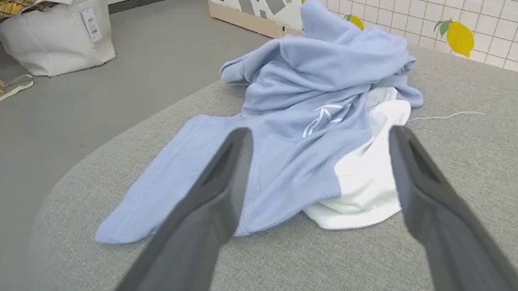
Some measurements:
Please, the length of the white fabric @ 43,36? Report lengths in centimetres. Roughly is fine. Maybe 34 cm.
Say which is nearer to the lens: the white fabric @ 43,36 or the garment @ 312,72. That would be the garment.
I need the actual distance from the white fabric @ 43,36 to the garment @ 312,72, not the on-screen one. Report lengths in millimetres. It's about 1186 mm.
